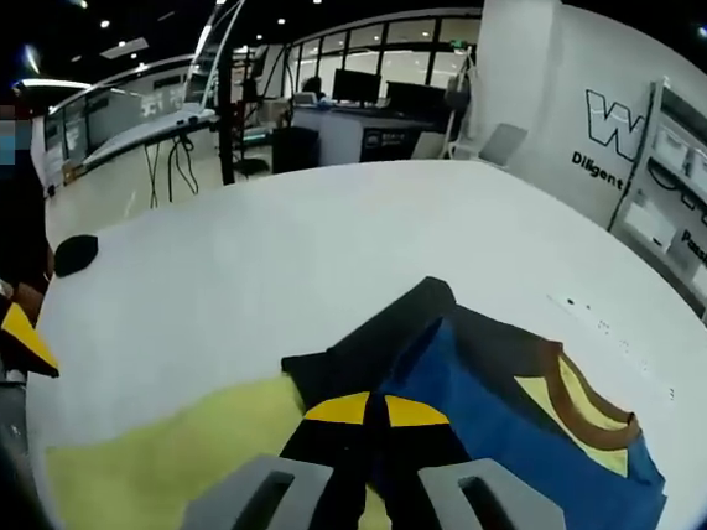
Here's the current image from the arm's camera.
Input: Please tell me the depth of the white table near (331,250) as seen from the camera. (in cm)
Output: 27.1
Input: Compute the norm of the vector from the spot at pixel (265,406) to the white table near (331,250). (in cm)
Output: 17.2
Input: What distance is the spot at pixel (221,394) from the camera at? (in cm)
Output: 13.2
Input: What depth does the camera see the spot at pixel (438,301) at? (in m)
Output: 0.199
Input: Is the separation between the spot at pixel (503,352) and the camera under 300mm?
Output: yes
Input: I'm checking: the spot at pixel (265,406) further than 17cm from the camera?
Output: no
